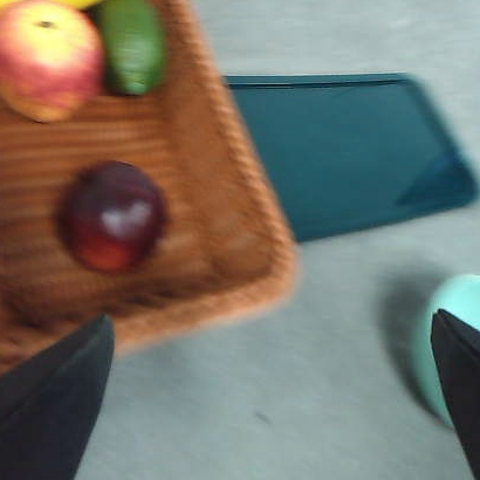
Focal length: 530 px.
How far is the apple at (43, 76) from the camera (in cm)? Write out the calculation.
True size ≈ 7.4 cm
Endpoints: (43, 0), (43, 121)
Apparent size = 121 - 0 = 121 px
Distance from the camera = focal length × true size / apparent size = 530 × 7.4 / 121 = 32.4 cm
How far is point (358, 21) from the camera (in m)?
0.605
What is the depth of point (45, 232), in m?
0.330
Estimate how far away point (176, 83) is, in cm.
39.8
